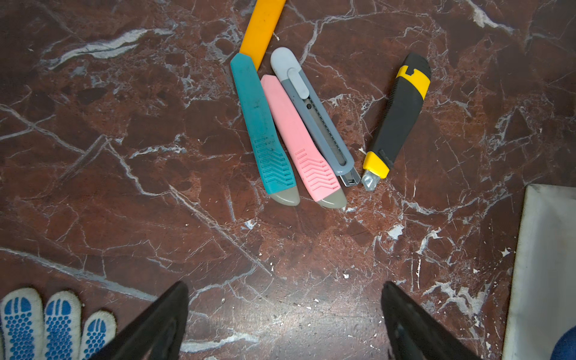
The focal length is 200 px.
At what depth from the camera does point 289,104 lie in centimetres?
22.1

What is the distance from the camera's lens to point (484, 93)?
26.7 centimetres

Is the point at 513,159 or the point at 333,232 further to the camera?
the point at 513,159

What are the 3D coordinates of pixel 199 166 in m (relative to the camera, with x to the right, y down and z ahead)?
(-0.093, -0.013, 0.216)

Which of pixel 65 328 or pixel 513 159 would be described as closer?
pixel 65 328

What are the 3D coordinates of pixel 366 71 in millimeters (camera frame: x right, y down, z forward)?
(98, -122, 246)

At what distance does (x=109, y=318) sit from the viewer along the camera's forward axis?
0.640ft

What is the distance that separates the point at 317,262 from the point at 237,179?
124 mm

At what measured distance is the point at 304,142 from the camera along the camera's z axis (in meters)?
0.219

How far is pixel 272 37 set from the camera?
0.233 metres

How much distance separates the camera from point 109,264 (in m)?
0.200

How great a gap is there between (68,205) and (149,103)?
0.122m

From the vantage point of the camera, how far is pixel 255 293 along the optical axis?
217mm

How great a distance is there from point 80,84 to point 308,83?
0.234 metres

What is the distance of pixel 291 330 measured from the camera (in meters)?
0.221

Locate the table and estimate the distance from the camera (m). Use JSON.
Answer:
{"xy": [124, 187], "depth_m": 0.205}

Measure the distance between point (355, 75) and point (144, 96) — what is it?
0.236m
